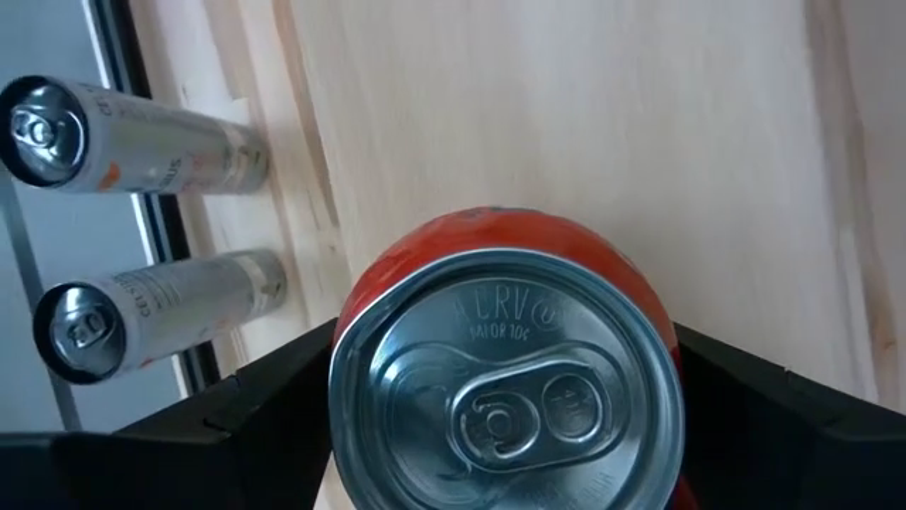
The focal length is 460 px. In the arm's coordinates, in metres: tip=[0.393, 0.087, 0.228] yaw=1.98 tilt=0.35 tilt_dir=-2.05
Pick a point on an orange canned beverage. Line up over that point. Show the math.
Orange canned beverage: at (507, 395)
Where the gripper would land: (498, 338)
Offset right in the picture: about 0.007 m
Offset up in the picture: about 0.000 m
Picture right, in the arm's axes = (cos(yaw), sin(yaw)) = (cos(1.98), sin(1.98)) = (-0.398, 0.917)
Picture up, in the arm's axes = (-sin(yaw), cos(yaw)) = (-0.917, -0.398)
Move = offset right * picture right + offset up * picture up = 0.007 * (-0.398, 0.917) + 0.000 * (-0.917, -0.398) = (-0.003, 0.006) m
New position = tip + move = (0.393, 0.087) + (-0.003, 0.006) = (0.390, 0.093) m
Distance to move = sqrt((-0.003)^2 + 0.006^2) = 0.007 m
Lined up before the move (within 0.02 m)? 0.007 < 0.02, so yes
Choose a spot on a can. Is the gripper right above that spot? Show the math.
Can: at (92, 139)
Where the gripper would land: (498, 338)
Offset right in the picture: about -0.209 m
Offset up in the picture: about 0.069 m
Picture right, in the arm's axes = (cos(yaw), sin(yaw)) = (cos(1.98), sin(1.98)) = (-0.398, 0.917)
Picture up, in the arm's axes = (-sin(yaw), cos(yaw)) = (-0.917, -0.398)
Move = offset right * picture right + offset up * picture up = -0.209 * (-0.398, 0.917) + 0.069 * (-0.917, -0.398) = (0.020, -0.219) m
New position = tip + move = (0.393, 0.087) + (0.020, -0.219) = (0.413, -0.132) m
Distance to move = sqrt(0.020^2 + (-0.219)^2) = 0.220 m
Lined up (within 0.02 m)? 0.220 >= 0.02, so no
